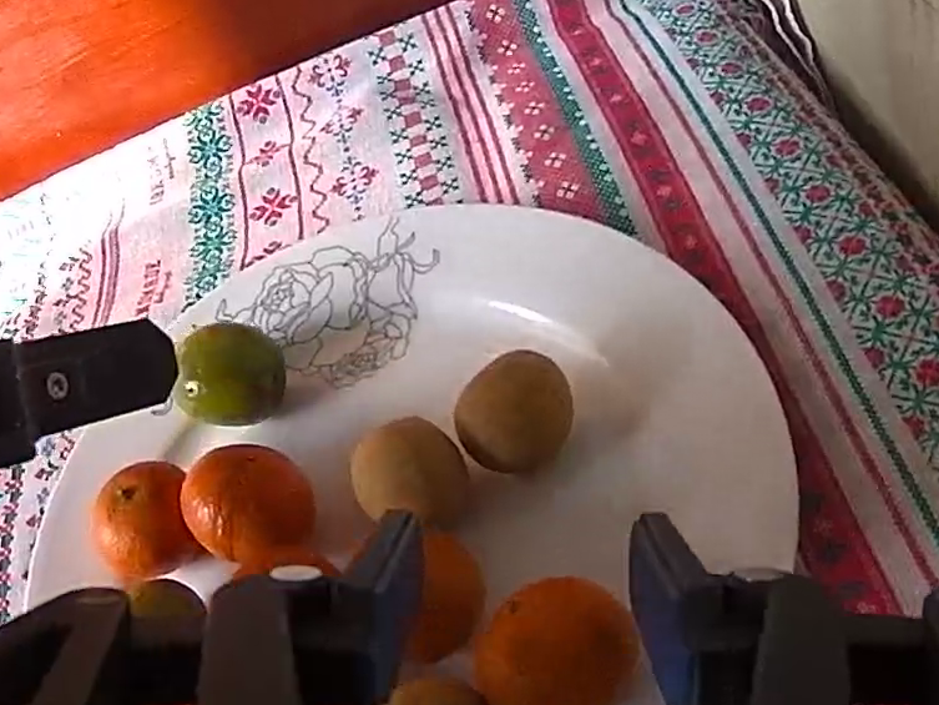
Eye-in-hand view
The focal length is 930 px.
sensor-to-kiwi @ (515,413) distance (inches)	8
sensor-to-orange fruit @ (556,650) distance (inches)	7
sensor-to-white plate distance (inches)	11
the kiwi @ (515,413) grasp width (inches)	1
